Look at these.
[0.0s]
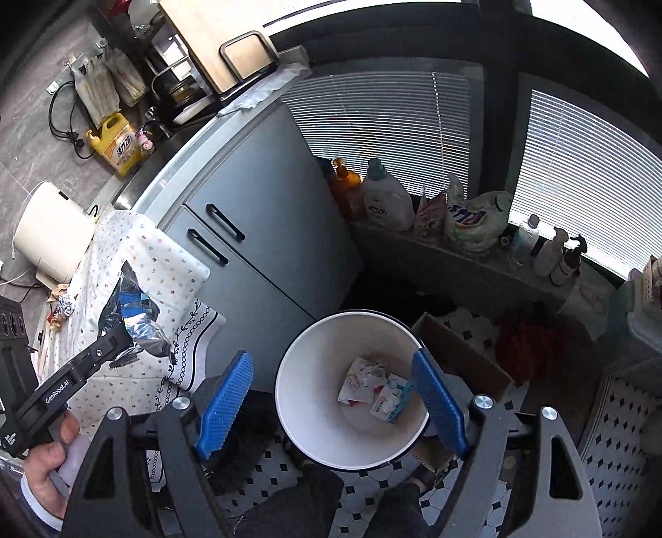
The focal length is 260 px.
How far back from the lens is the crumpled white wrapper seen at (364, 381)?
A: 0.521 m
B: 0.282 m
A
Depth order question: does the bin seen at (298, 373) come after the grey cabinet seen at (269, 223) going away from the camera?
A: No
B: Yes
A
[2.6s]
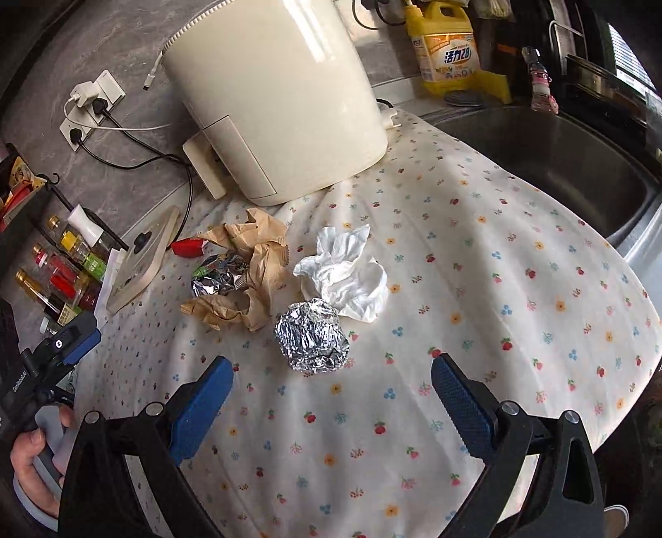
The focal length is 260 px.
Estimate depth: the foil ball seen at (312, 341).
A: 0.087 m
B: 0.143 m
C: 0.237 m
B
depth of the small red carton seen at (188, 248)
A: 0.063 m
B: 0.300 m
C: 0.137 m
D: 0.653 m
B
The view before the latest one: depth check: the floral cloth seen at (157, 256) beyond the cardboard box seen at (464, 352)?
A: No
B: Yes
A
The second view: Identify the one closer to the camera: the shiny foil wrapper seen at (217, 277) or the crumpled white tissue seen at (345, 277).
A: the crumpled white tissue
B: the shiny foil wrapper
A
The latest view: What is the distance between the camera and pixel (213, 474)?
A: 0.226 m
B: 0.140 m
B
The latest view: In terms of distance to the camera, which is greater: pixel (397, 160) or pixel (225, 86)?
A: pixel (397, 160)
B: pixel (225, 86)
A
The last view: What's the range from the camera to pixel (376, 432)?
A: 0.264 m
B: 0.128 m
B
